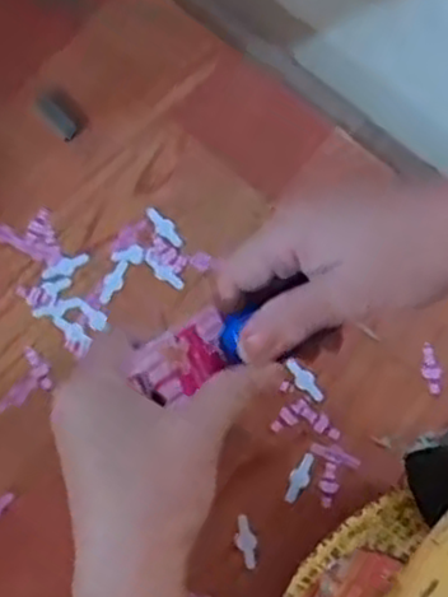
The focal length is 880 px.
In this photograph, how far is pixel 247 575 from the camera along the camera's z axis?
522mm

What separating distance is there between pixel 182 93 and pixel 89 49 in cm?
7.2

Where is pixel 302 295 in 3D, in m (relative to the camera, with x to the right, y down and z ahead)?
(0.033, -0.001, 0.381)

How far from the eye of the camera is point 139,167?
23.02 inches

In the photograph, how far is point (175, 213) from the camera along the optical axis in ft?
1.922

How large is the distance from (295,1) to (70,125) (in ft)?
0.746

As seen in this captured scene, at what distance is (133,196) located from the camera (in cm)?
58.2

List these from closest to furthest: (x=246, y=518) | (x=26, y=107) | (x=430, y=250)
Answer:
(x=430, y=250) < (x=246, y=518) < (x=26, y=107)

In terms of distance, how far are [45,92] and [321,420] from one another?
0.933 feet

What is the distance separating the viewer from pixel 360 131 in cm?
60.5

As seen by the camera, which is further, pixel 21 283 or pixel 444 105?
pixel 444 105

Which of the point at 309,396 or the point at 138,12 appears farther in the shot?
the point at 138,12

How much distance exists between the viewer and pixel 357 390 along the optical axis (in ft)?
1.817

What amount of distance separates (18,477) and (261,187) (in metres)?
0.246

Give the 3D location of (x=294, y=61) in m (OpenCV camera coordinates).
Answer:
(0.048, -0.162, 0.617)

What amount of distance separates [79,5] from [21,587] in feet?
1.261

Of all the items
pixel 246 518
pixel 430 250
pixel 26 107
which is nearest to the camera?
pixel 430 250

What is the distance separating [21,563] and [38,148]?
267 millimetres

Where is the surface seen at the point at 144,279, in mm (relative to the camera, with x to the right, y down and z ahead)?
(-52, -12, 570)

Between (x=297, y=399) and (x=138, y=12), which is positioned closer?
(x=297, y=399)

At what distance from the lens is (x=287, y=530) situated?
1.740ft

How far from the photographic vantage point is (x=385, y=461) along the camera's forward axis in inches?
21.30

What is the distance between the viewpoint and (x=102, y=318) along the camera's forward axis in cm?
56.2
